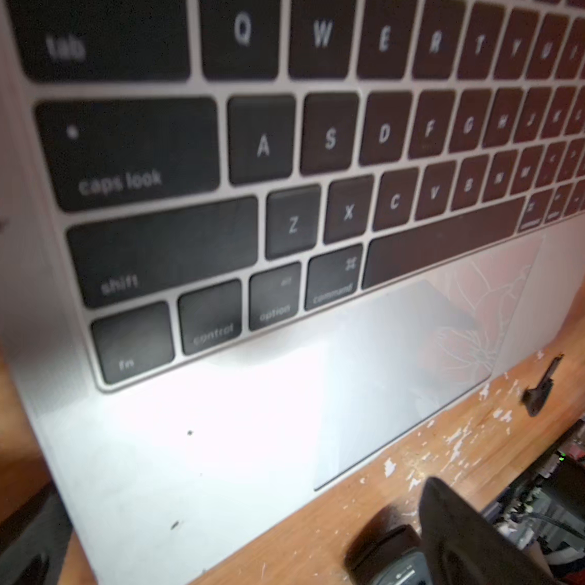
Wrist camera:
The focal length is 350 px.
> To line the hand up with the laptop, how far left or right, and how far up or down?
Right 1cm, then up 7cm
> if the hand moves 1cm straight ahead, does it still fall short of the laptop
Yes
